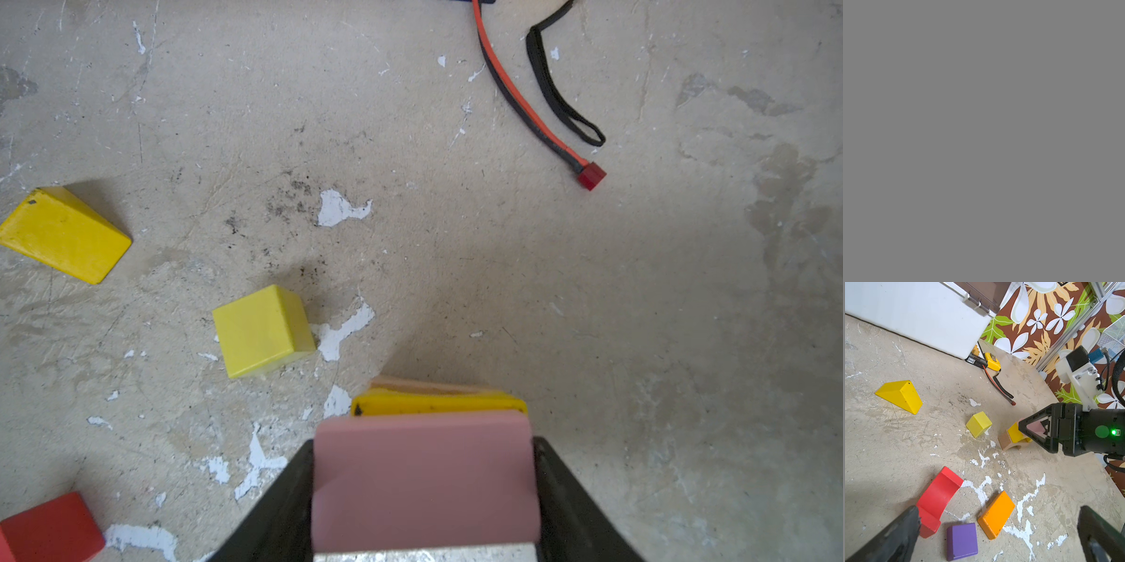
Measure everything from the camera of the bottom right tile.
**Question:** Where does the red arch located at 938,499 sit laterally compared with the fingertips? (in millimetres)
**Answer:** 69 millimetres to the left

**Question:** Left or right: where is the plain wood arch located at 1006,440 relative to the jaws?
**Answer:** Right

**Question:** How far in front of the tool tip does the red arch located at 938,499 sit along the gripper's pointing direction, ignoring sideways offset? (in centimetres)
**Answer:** 7.2 centimetres

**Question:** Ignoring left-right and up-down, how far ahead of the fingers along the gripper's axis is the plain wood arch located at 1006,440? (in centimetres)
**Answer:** 20.9 centimetres

